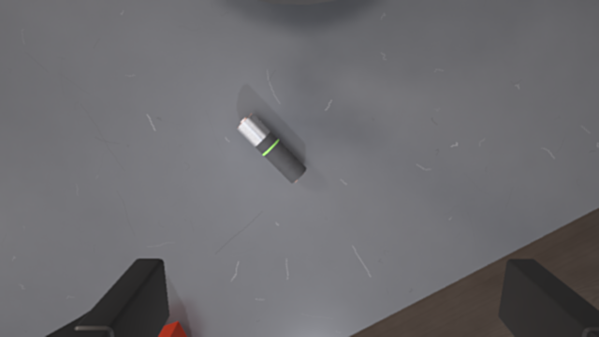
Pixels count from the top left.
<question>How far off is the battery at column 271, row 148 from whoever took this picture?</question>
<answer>22.4 cm</answer>
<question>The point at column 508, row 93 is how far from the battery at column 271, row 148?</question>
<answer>15.4 cm</answer>
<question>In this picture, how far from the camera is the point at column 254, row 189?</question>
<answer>24.6 cm</answer>
